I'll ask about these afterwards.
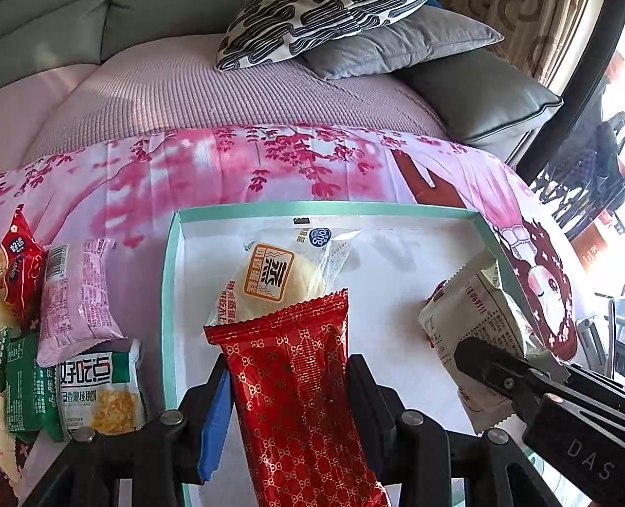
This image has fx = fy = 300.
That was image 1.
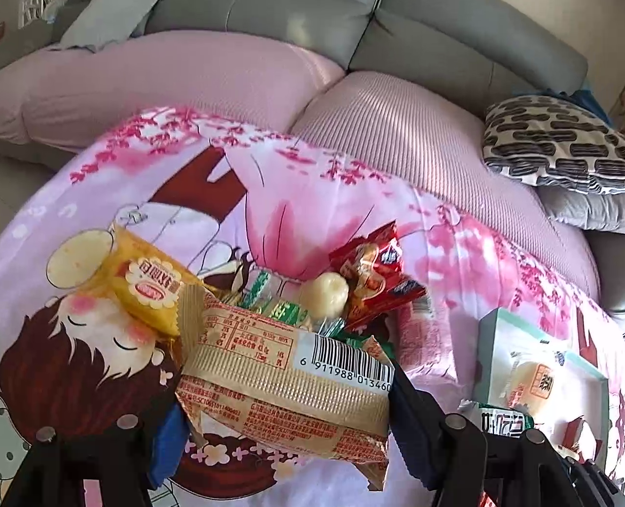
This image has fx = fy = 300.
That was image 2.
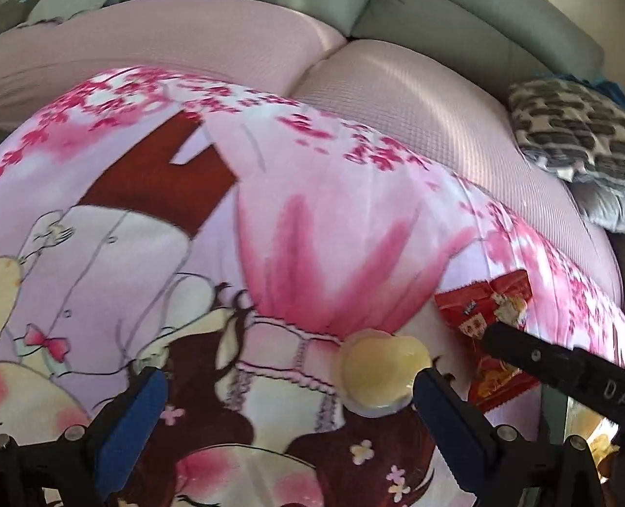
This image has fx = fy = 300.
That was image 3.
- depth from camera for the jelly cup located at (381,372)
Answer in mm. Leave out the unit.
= 117
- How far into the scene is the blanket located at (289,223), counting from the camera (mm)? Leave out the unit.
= 173
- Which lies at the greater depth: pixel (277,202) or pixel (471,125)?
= pixel (471,125)
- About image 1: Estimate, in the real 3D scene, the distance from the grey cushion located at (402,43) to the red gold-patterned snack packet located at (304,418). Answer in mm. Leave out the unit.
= 579
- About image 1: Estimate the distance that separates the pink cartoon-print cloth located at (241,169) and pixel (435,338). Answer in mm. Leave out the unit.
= 228
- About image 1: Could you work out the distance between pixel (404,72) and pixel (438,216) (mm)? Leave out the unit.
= 443
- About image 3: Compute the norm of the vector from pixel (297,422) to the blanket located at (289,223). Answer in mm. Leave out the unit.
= 108
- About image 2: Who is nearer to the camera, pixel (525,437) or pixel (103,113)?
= pixel (525,437)
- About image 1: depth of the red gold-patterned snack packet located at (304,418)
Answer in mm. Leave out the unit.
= 99
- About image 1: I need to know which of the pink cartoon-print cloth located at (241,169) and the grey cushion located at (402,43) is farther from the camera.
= grey cushion
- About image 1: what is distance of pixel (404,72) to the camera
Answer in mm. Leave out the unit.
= 532
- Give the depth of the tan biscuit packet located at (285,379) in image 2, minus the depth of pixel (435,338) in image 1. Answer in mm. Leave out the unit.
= -73
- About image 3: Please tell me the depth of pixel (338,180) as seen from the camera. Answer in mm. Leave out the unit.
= 210
